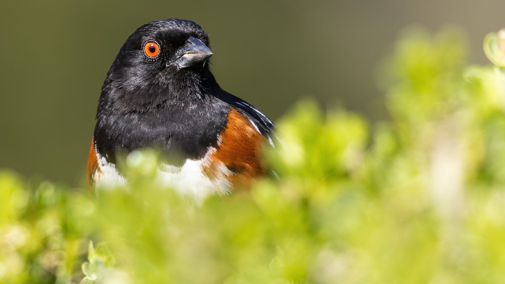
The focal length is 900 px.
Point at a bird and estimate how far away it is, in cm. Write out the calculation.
Position in the image: (176, 115)
Endpoints: (114, 61), (253, 182)
Size in pixels = sqrt((253 - 114)^2 + (182 - 61)^2) = 184 px
Actual size: about 7.5 cm
Depth = focal length * actual size / size in pixels = 900 * 7.5 / 184 = 36.7 cm
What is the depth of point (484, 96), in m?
0.204
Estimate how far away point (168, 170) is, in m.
0.336
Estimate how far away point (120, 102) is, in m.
0.372
